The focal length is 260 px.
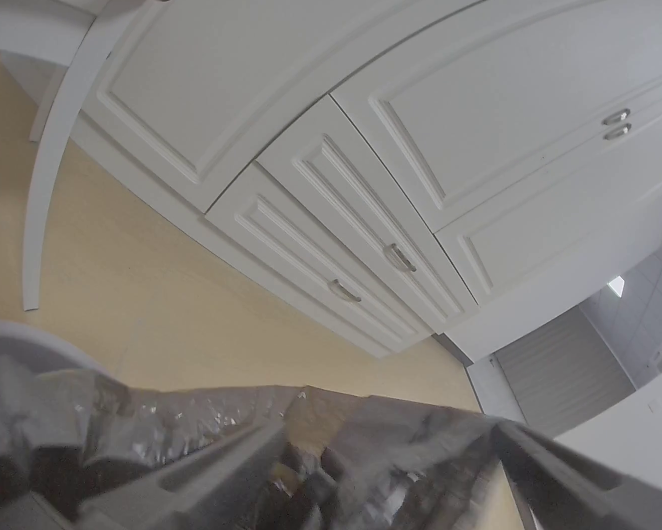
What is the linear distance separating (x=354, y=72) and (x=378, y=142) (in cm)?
13.7

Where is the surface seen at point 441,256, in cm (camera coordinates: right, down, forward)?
(29.0, -2.6, 64.7)

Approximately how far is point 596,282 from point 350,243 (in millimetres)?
2401

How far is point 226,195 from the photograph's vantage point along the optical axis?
0.546 metres

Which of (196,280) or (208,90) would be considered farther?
(196,280)

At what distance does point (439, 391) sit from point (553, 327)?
5.371 meters

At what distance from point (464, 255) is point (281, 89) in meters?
0.590

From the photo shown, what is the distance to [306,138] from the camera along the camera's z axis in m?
0.473

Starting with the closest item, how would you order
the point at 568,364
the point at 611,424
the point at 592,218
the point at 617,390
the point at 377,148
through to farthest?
the point at 377,148 < the point at 592,218 < the point at 611,424 < the point at 617,390 < the point at 568,364

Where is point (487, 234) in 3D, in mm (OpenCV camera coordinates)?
(413, -92, 616)

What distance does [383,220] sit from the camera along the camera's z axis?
1.903 feet

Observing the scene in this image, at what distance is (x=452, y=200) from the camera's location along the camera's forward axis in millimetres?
559

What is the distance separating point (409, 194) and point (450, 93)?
0.738ft

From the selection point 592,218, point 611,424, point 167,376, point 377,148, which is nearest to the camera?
point 167,376

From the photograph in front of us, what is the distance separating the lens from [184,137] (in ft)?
1.533

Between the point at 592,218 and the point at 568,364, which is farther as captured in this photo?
the point at 568,364

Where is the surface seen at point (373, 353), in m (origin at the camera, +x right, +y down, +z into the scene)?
(0.157, 0.339, 0.950)

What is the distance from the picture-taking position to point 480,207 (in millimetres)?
568

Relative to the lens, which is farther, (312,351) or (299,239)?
(312,351)

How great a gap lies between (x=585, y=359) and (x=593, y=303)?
1.266 meters

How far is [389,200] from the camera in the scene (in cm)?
54.9

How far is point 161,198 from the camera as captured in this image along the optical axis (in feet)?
1.802

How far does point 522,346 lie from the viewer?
4740mm
